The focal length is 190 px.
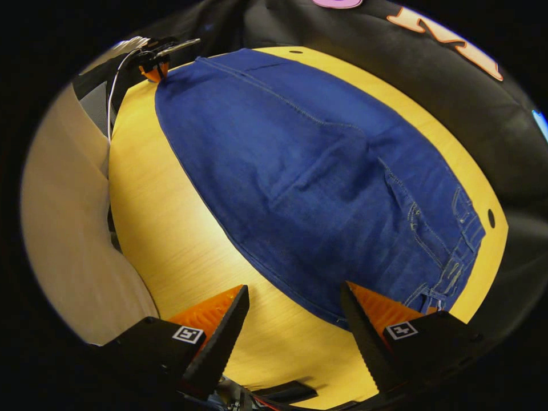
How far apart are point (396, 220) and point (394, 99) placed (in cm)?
49.6

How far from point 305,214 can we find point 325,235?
3.5 centimetres

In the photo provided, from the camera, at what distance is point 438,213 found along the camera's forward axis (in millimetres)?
210

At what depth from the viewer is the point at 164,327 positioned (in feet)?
0.217

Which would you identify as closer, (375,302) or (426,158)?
(375,302)

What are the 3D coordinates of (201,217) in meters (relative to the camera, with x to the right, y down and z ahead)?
(-0.083, 0.014, 0.205)

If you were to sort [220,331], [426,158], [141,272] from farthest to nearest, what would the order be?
[426,158] → [141,272] → [220,331]

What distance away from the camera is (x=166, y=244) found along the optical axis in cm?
19.3

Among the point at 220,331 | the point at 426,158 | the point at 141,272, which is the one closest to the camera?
the point at 220,331

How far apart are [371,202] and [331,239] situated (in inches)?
3.08

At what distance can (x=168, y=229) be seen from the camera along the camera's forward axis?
0.199 meters

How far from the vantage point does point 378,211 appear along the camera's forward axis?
0.211m

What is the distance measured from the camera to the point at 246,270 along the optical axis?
0.186 metres

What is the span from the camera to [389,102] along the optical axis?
38.7cm

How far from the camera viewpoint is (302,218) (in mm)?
208

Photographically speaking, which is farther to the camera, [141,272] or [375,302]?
[141,272]

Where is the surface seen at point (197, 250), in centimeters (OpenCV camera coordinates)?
(-8.6, 5.5, 19.2)

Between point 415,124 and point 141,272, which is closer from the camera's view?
point 141,272

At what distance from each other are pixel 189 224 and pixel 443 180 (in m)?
0.418

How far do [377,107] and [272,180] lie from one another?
1.034ft

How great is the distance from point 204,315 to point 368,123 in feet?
1.268

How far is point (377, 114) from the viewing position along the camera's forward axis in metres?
0.301

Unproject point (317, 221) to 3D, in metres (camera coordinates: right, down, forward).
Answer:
(0.049, 0.020, 0.206)
